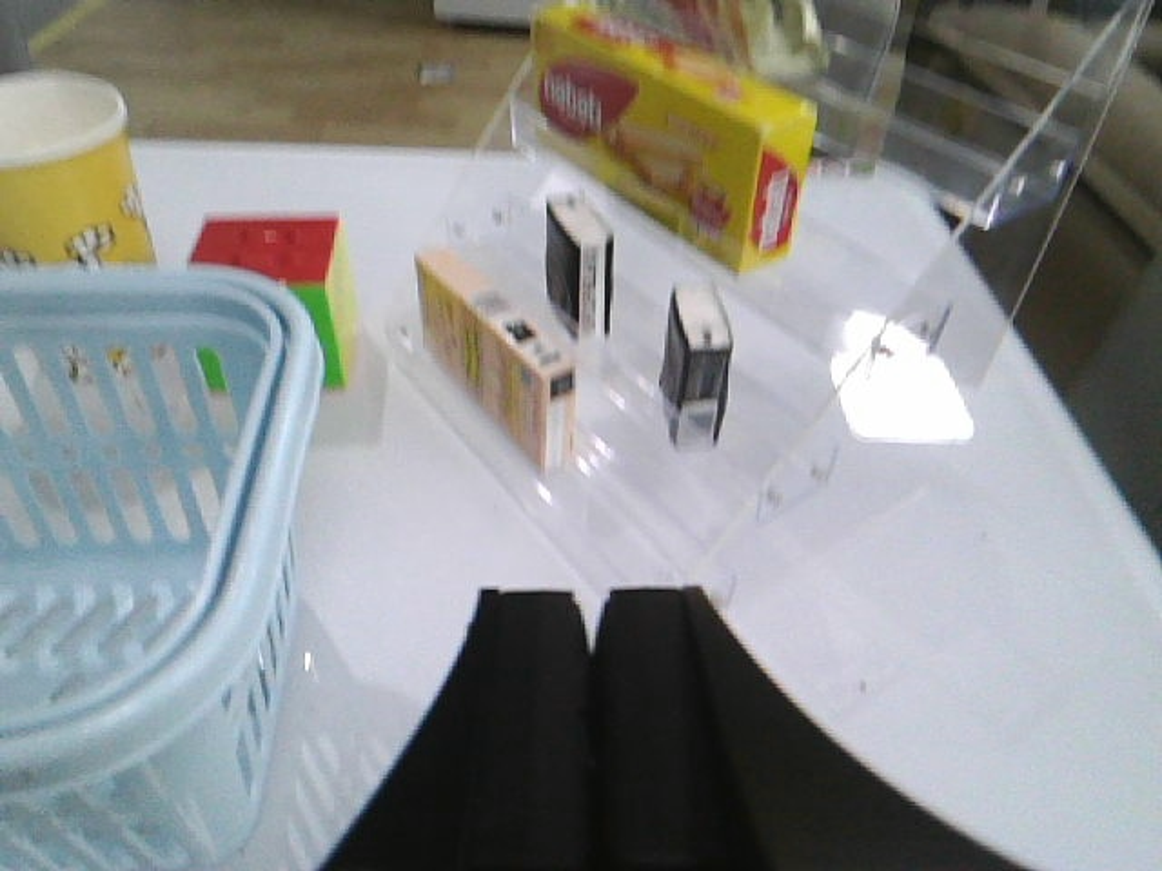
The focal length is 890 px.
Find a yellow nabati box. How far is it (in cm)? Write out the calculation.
Position in the image: (696, 140)
Edge pixels: (630, 200), (699, 50)
Apparent size = √((699 - 630)² + (200 - 50)²) = 165 px
Physical size ≈ 8.8 cm
Distance = focal length × physical size / apparent size = 890 × 8.8 / 165 = 47.5 cm
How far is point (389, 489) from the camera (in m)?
0.545
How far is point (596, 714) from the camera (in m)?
0.092
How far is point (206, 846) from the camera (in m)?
0.347
